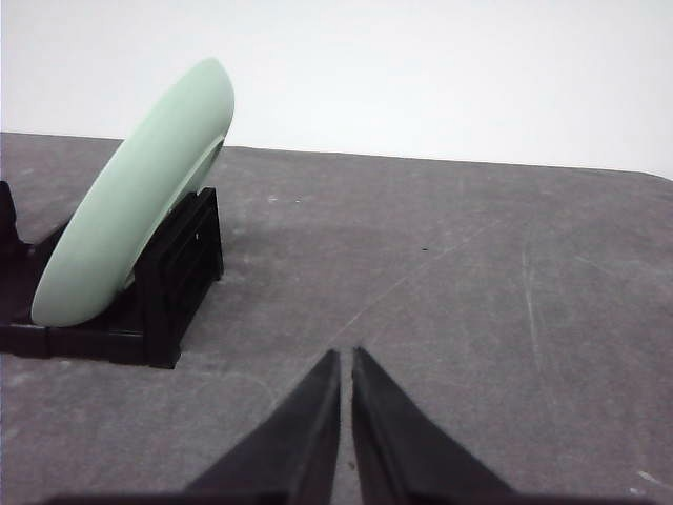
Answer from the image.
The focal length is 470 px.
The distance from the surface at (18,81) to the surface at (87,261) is 0.629 metres.
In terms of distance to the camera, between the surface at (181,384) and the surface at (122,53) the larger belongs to the surface at (122,53).
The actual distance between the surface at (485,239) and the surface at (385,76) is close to 0.307 metres.
